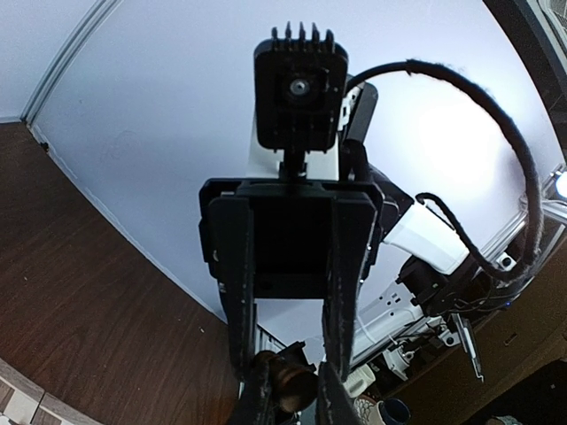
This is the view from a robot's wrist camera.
The front-to-back separation from the point at [82, 390] back to the point at [158, 351] is 15 centimetres.
The z-distance from the camera to the point at [485, 235] is 64 centimetres.
The depth at the point at [475, 47] is 50 centimetres.
Seen from the camera, the point at [197, 186] lies at a depth of 58 centimetres.
From the viewpoint, the point at [446, 374] is farther than the point at [183, 150] by approximately 184 centimetres.
